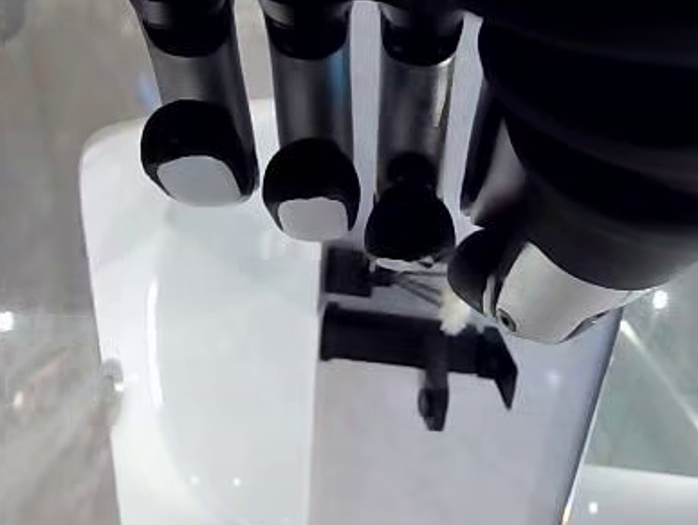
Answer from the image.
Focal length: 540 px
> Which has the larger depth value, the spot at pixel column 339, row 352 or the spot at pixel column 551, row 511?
The spot at pixel column 551, row 511 is further.
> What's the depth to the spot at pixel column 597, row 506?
583 millimeters, roughly.
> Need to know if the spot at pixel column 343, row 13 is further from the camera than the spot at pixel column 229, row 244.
No
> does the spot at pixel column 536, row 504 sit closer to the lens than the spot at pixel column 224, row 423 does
No
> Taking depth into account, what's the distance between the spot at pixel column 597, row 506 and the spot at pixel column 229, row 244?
Approximately 502 millimeters.
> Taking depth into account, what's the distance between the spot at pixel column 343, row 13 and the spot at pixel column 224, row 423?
Looks like 407 millimeters.
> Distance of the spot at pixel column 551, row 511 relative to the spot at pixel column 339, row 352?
Approximately 330 millimeters.
